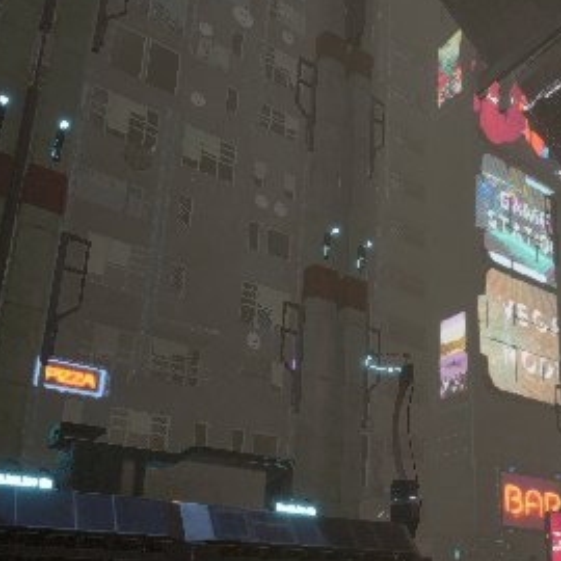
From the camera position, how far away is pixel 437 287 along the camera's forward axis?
3602 cm

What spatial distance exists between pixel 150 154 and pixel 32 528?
62.1 ft

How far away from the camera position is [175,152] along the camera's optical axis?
28.6 m

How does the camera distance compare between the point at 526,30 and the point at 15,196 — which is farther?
the point at 526,30

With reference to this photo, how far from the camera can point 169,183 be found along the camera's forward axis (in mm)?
27468

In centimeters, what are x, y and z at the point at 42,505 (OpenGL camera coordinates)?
(-407, -396, -1168)

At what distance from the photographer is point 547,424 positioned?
33.0 m

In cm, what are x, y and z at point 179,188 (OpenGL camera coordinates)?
(-375, 335, -2809)

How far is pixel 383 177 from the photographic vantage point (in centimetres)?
3433

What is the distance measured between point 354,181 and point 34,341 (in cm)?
1182

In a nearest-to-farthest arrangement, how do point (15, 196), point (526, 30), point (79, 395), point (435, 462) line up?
1. point (15, 196)
2. point (79, 395)
3. point (526, 30)
4. point (435, 462)

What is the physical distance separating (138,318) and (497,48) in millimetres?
17016

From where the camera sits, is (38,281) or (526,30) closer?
(38,281)

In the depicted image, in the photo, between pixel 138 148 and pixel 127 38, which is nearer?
pixel 138 148

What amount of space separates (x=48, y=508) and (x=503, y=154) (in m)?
33.5

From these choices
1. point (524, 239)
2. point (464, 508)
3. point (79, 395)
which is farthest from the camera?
point (524, 239)

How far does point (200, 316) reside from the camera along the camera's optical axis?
26.4 meters

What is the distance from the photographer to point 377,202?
30814mm

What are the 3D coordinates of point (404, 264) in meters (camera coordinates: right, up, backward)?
(6.78, 0.69, -35.97)

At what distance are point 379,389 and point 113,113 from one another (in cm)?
1713

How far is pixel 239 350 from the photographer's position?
26678mm

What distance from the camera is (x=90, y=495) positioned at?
12304mm

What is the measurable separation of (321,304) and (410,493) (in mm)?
6624
